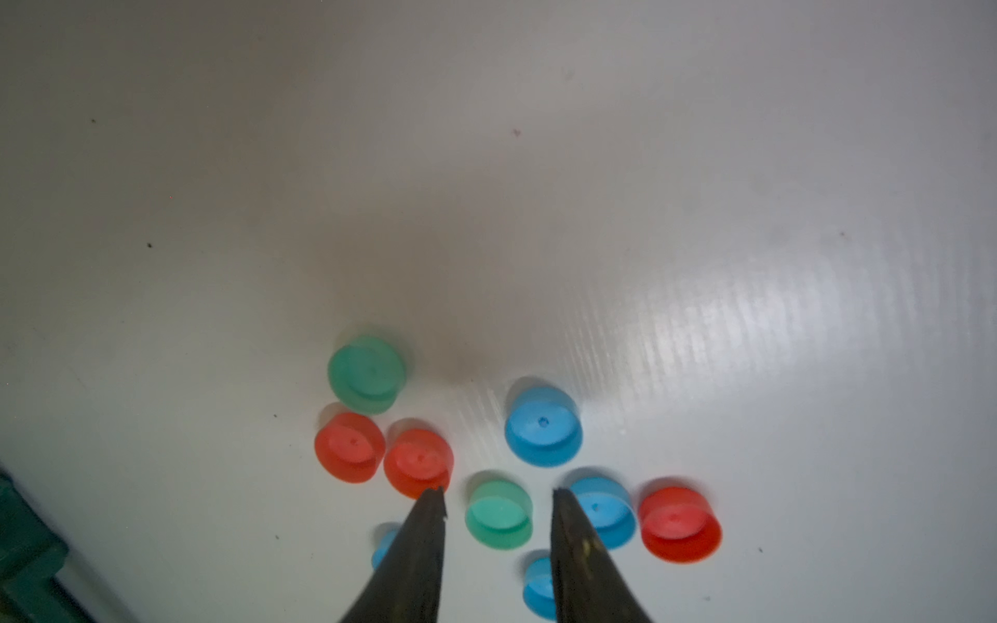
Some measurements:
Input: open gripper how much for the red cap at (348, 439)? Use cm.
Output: I'd estimate 2.6 centimeters.
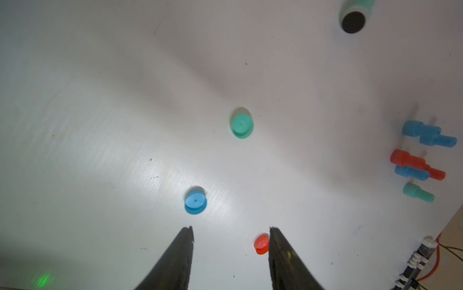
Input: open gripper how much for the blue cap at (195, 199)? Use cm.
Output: I'd estimate 2.5 centimeters.
